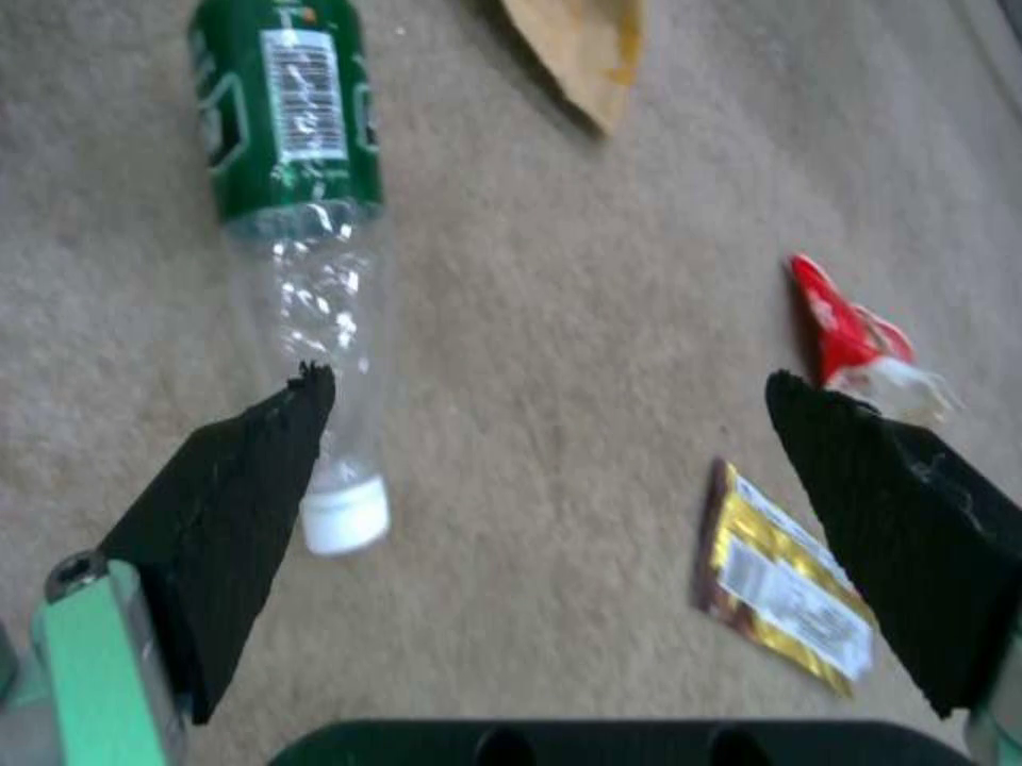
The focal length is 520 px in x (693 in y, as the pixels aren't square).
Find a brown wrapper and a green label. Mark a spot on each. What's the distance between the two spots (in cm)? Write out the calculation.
Brown wrapper: pixel (772, 583), depth ≈ 34.2 cm
Green label: pixel (282, 78), depth ≈ 16.4 cm
Offset in the image plane ≈ 30.0 cm
Depth offset = 34.2 - 16.4 = 17.8 cm
Straight-line distance = √(offset in the image plane² + depth offset²) = √(30.0² + 17.8²) = 34.9 cm
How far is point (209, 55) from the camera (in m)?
0.167
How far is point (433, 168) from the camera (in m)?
0.262
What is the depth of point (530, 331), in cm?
28.1
